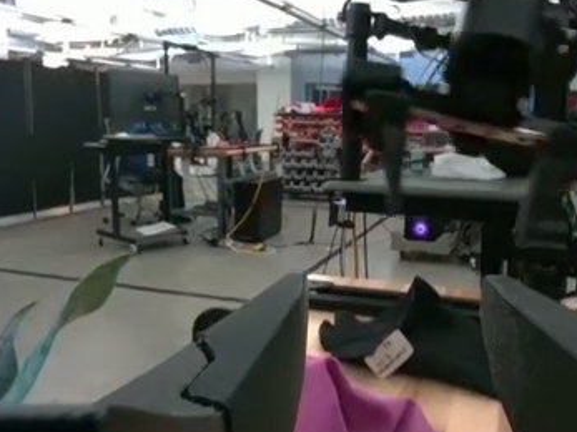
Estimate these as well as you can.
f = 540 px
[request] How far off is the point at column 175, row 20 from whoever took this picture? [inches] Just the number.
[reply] 212.6
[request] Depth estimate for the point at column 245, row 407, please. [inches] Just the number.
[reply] 2.6
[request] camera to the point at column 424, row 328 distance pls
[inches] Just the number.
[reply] 26.3
